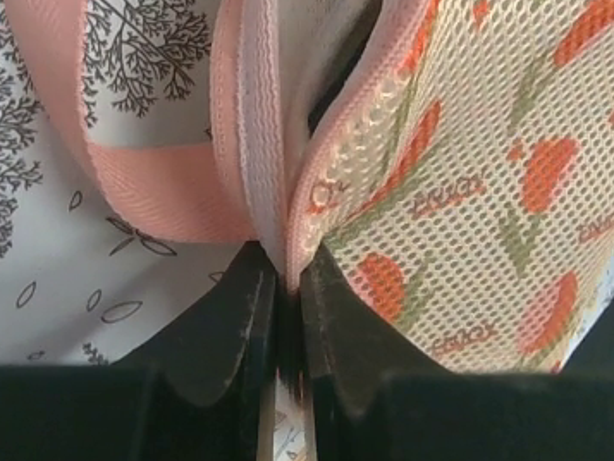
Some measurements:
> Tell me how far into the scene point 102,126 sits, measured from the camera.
134 mm
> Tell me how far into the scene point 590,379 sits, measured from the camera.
35 mm
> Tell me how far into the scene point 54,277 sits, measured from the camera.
139 mm
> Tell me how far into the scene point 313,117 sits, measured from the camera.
134 mm
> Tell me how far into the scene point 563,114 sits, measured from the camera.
172 mm
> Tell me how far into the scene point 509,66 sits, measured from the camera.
152 mm
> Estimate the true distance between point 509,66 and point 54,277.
110 mm
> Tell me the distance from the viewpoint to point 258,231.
131 mm
